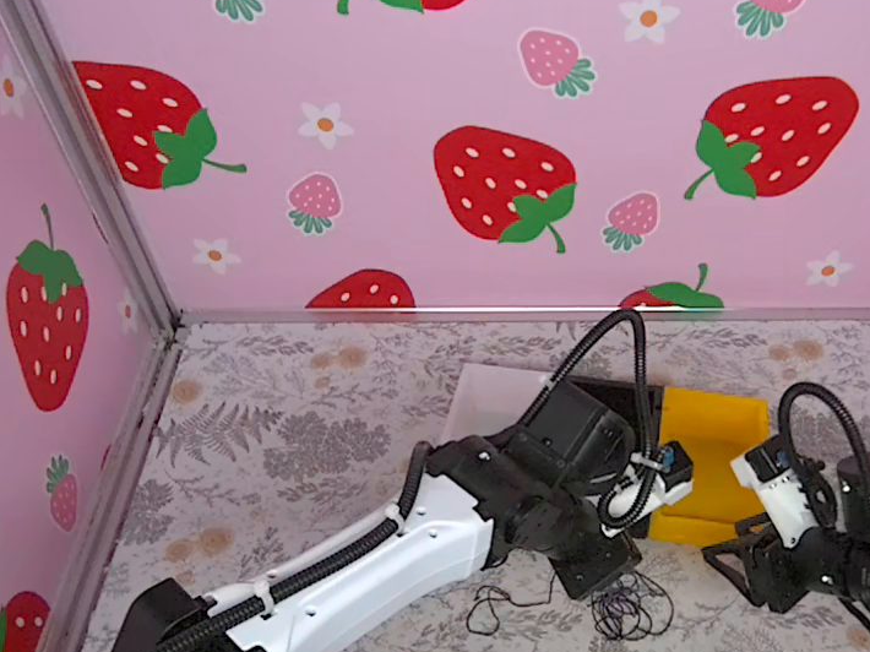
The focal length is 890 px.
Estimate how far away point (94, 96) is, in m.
1.01
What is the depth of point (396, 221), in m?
1.16
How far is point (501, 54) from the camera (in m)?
1.00
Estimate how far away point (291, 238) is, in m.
1.17
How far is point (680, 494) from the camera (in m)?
0.76
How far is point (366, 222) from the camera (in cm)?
115.6
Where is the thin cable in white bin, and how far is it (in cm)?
(482, 618), 95.3 cm
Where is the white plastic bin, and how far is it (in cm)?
(491, 394), 108.4 cm
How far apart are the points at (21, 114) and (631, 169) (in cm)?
68.1
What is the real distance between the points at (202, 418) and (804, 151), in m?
0.82
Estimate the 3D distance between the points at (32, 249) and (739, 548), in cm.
80.3
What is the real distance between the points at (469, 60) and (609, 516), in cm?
55.7
